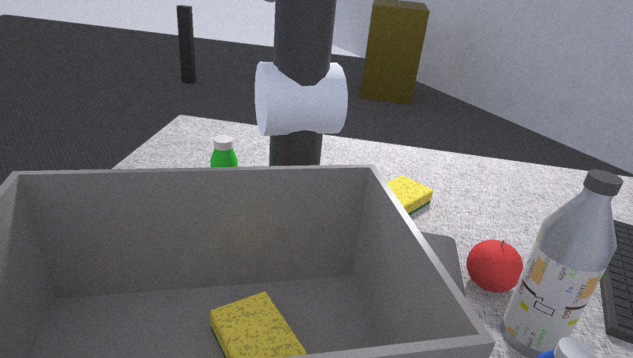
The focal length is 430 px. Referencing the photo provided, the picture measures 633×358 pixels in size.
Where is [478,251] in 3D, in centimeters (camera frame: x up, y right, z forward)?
(-9.7, 21.7, 57.0)

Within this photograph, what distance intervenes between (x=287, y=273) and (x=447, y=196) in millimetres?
388

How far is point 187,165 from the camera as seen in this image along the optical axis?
0.824 m

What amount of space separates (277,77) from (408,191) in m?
0.323

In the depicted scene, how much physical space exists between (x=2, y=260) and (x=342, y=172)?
343 mm

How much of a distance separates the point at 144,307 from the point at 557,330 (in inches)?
18.39

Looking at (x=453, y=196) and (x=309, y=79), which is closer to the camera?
(x=309, y=79)

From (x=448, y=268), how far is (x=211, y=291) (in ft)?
1.087

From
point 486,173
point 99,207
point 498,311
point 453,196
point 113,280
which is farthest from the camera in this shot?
point 486,173

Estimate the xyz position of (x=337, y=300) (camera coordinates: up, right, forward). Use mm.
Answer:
(-154, 27, 537)

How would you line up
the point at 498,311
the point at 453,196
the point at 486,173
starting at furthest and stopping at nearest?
the point at 486,173 > the point at 453,196 > the point at 498,311

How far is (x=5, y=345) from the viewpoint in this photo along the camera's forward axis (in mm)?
387

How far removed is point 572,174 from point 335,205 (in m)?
0.680

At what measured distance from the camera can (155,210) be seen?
0.471 m

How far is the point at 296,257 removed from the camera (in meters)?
0.545

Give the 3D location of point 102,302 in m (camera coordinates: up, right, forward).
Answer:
(-0.146, -0.252, 0.503)

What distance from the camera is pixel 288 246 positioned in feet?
1.749

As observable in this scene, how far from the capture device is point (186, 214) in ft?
1.578

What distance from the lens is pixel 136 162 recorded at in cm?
81.5

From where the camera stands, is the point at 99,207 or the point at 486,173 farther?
the point at 486,173

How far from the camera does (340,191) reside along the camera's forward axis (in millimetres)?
508

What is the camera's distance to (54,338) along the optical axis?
17.91 inches

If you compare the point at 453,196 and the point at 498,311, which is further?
the point at 453,196
